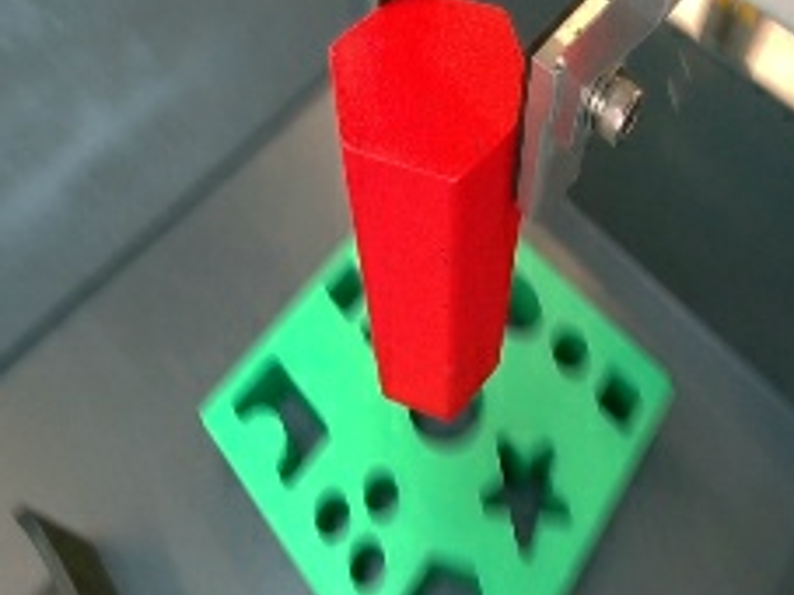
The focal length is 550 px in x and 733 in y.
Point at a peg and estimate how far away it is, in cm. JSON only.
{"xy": [428, 201], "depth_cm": 11.6}
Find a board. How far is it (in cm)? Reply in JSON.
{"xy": [438, 474], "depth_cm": 34.4}
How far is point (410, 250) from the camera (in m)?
0.128
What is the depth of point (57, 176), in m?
0.441
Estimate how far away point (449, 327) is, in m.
0.141
